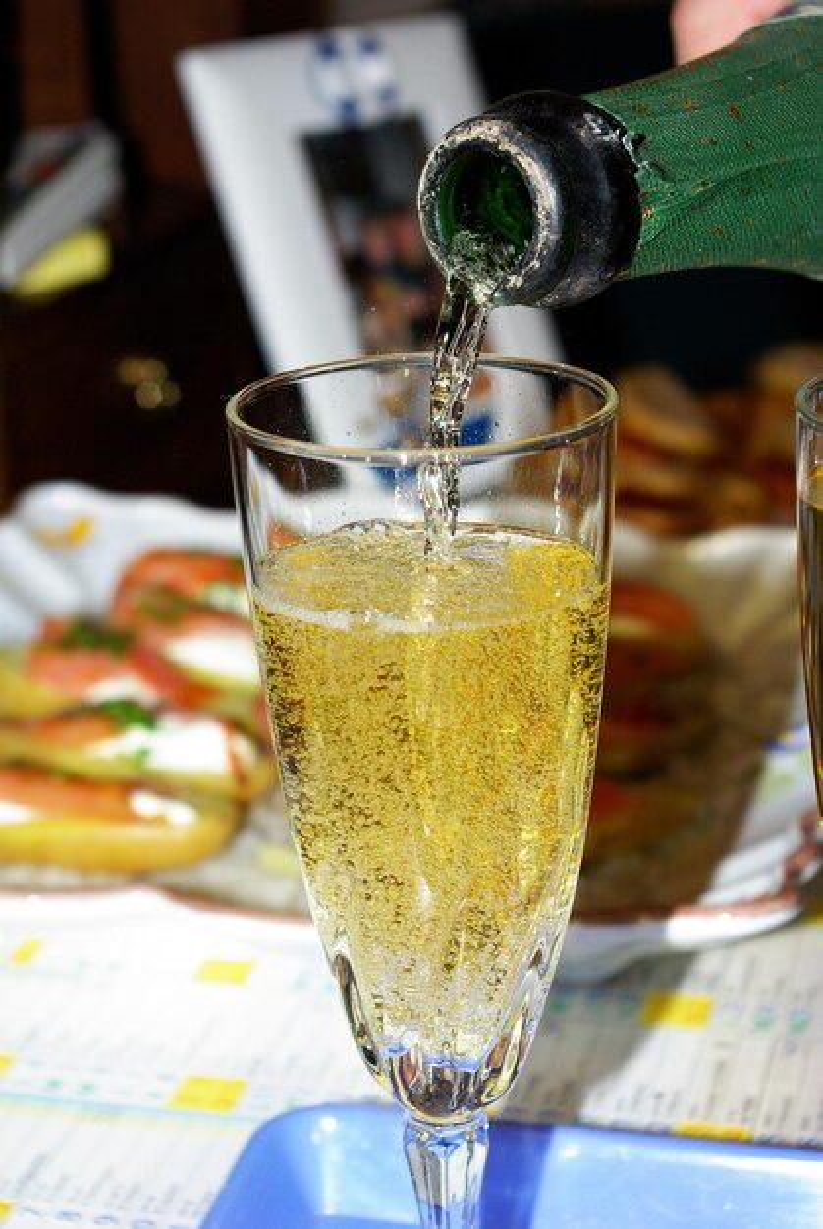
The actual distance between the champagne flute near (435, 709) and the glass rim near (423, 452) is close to 4.0 cm.
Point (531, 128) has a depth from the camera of 40.5 cm.
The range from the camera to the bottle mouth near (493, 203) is 43.0 cm.
